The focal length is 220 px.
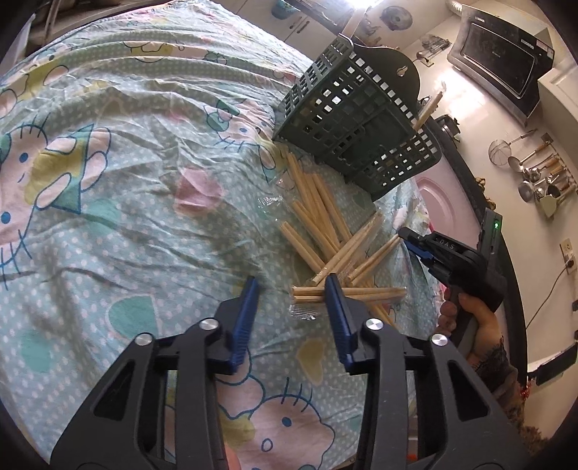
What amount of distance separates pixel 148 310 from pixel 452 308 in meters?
0.284

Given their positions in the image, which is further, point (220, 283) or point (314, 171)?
point (314, 171)

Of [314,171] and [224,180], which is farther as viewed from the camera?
[314,171]

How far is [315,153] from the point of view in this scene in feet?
0.762

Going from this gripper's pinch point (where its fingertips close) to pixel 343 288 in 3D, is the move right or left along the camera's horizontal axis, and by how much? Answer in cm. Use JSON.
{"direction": "right", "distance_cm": 3.7}

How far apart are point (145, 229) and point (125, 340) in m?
0.056

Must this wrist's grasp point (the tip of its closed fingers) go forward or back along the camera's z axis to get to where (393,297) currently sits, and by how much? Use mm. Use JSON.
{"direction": "forward", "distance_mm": 76}

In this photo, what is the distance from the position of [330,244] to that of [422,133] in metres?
0.221

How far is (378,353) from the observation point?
61 millimetres

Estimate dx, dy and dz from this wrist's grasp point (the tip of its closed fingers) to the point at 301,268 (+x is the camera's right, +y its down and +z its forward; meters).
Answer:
(0.010, -0.009, 0.024)

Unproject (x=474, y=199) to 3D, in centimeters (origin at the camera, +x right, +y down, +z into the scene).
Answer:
(51.6, -8.6, 45.2)

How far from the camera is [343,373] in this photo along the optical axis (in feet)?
0.447

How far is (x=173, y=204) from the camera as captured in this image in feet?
0.374

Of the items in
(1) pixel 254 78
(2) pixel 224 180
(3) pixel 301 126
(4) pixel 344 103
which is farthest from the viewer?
(1) pixel 254 78

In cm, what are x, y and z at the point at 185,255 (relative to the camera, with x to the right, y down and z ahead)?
(-5.4, 1.3, 10.7)

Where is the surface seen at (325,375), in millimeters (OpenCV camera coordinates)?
(25, 97, 126)

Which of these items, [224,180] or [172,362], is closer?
[172,362]

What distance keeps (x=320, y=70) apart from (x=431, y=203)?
59.0 centimetres

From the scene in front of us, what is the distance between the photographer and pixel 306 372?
0.119 metres

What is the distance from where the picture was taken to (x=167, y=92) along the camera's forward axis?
136mm

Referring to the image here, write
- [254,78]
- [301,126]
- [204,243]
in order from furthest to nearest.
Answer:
[254,78], [301,126], [204,243]

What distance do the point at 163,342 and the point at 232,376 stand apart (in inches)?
1.75

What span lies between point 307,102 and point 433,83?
1794mm

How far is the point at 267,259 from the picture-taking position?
5.51 inches

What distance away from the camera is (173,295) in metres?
0.095

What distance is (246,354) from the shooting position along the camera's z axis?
0.103 m

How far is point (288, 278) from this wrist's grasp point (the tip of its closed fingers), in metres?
0.014
